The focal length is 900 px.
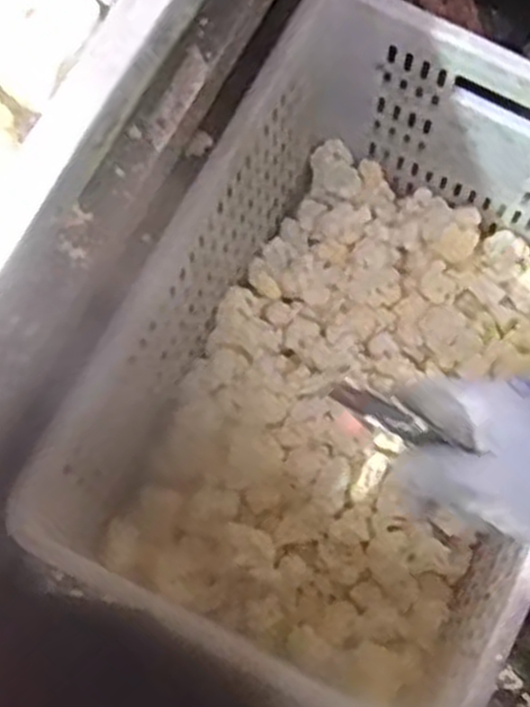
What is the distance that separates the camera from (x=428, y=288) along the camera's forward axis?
87.9 centimetres

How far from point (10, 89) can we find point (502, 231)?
512mm

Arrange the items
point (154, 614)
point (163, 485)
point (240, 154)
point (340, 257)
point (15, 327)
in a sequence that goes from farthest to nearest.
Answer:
1. point (340, 257)
2. point (163, 485)
3. point (240, 154)
4. point (154, 614)
5. point (15, 327)

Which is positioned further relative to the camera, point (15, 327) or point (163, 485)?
point (163, 485)

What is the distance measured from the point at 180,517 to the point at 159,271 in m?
0.240

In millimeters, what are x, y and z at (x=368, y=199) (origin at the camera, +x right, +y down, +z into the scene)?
(105, -151, 921)

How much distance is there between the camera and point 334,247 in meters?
0.910

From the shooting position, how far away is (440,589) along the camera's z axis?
2.528 feet

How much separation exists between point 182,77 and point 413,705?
1.689ft

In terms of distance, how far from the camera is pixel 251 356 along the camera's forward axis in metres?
0.837

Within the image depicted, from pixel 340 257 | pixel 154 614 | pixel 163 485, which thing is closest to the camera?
pixel 154 614

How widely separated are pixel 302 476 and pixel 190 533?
11.4cm

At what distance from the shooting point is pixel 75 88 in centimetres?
53.3

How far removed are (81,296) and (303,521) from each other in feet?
1.080

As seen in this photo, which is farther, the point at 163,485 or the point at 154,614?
the point at 163,485

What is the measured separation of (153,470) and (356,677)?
0.840 ft

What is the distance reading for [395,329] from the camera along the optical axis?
34.43 inches

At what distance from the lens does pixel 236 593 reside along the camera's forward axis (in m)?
0.789

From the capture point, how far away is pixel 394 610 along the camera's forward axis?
757 millimetres

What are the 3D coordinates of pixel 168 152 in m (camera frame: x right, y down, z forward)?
(-0.060, -0.123, 0.583)

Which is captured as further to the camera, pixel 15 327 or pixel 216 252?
pixel 216 252

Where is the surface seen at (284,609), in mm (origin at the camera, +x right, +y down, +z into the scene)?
(17, 227, 776)

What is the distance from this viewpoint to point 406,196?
0.919 m
